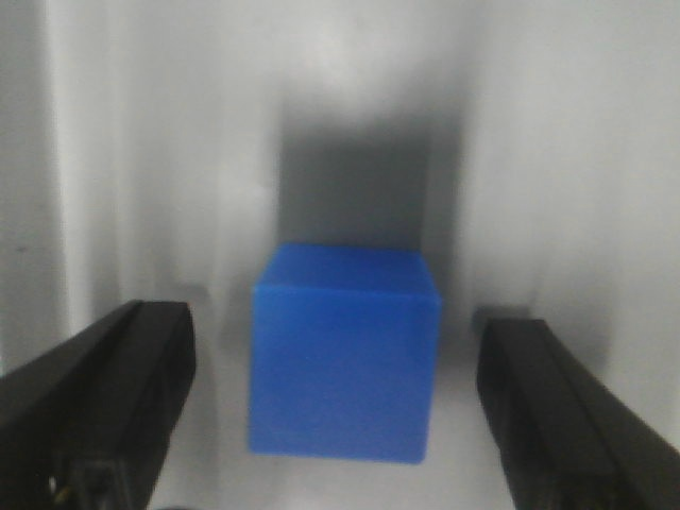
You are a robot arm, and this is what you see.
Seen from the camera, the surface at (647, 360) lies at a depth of 13.6 centimetres.
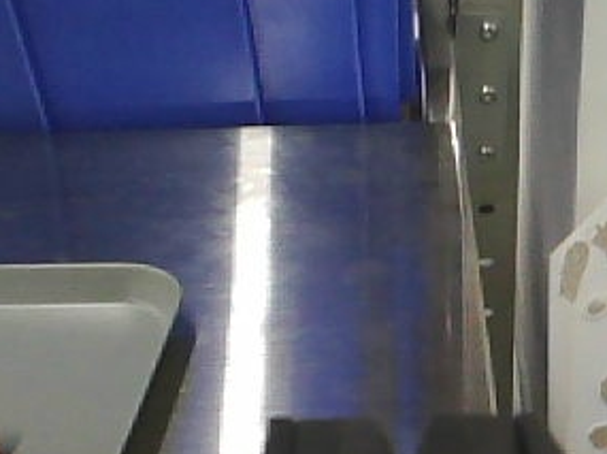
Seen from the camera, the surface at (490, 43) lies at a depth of 73.7 centimetres.
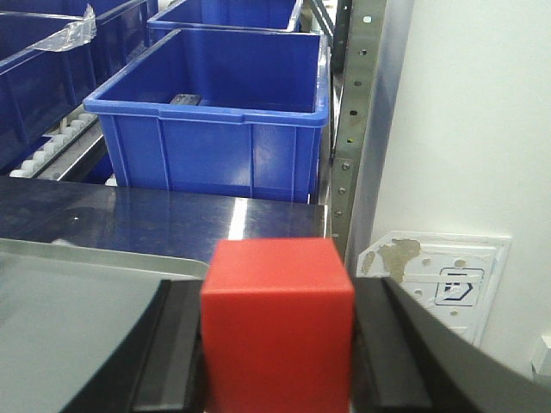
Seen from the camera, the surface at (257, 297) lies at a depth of 8.6 centimetres.
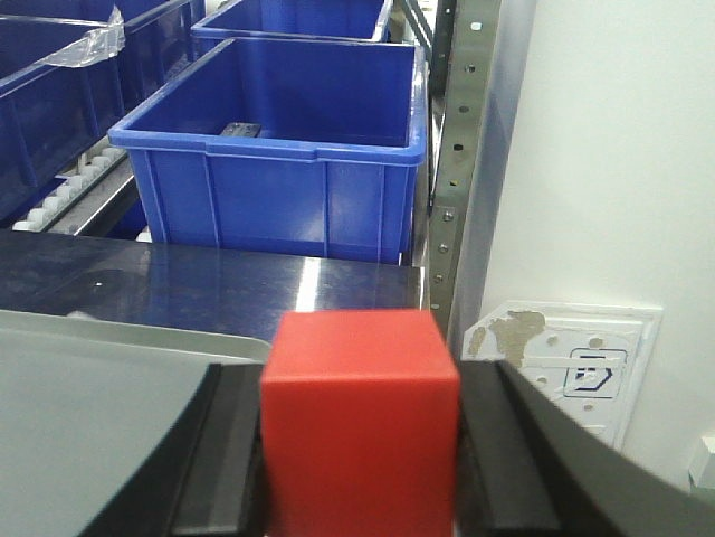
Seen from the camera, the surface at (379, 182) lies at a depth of 60.5 centimetres.
